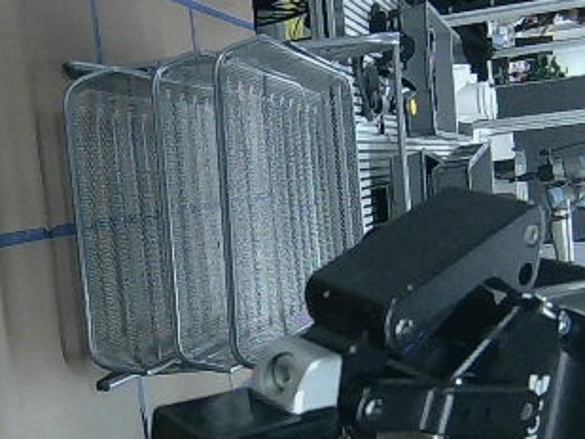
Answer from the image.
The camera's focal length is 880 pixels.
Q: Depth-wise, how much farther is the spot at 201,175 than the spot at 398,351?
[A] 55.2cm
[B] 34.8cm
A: [A]
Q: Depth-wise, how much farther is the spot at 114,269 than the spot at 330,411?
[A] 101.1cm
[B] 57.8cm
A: [B]
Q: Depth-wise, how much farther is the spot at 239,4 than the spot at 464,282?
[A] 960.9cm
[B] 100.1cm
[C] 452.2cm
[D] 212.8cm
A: [B]
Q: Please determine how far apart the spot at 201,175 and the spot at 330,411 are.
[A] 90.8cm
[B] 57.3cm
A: [B]
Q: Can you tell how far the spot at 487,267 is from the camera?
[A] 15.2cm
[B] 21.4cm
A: [B]
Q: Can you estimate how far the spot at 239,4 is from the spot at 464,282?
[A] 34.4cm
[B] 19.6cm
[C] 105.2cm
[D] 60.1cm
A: [C]
